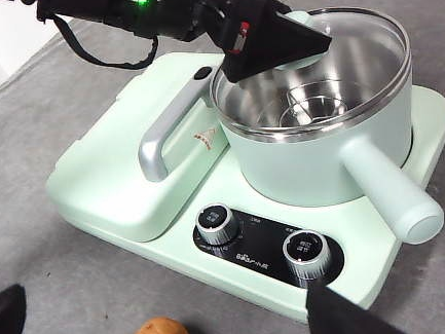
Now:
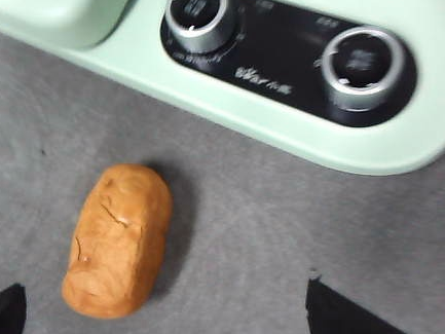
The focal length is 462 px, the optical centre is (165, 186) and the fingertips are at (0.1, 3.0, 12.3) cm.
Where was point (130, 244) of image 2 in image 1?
out of view
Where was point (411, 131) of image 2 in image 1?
[345, 287]
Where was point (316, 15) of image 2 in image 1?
[283, 225]
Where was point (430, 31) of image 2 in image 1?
[349, 236]
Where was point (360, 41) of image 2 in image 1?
[302, 236]
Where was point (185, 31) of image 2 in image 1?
[206, 229]
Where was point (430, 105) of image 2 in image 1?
[352, 275]
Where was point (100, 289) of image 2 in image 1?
out of view
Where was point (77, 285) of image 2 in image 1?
out of view
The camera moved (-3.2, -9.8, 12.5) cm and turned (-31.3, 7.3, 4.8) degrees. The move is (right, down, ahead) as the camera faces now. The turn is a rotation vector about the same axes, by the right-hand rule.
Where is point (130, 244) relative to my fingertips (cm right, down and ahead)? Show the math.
In image 1: out of view, so can't triangulate
Estimated depth: about 25.7 cm
Right of the camera = (x - centre x) * depth / focal length = (130 - 165) * 25.7 / 462 = -1.9 cm
Down from the camera = (y - centre y) * depth / focal length = (244 - 186) * 25.7 / 462 = 3.2 cm
From the fingertips = (right, down, depth) - fingertips = (-1.9, 3.2, 25.7) - (0.1, 3.0, 12.3) = (-2.0, 0.2, 13.4) cm
Between the fingers? no
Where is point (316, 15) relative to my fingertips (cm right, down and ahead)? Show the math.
In image 1: (283, 225)
Lens distortion: small
Without the rotation = (283, 225) rotated by (31.3, -7.3, -4.8) degrees = (222, -51)
Disparity in x = 222 - 316 = -94 px
Pixels from centre = 222 - 165 = 57 px
Depth = (focal length * move right - pixels from centre * move ahead) / disparity = (462 * (-3.2) - 57 * 12.5) / (-94) = (-1478.4 - 712.5) / (-94) = -2190.9 / (-94) = 23.3 cm
Right of the camera: about 7.5 cm
Down from the camera: about -8.5 cm
From the fingertips = (right, down, depth) - fingertips = (7.5, -8.5, 23.3) - (0.1, 3.0, 12.3) = (7.4, -11.5, 11.0) cm
Between the fingers? no
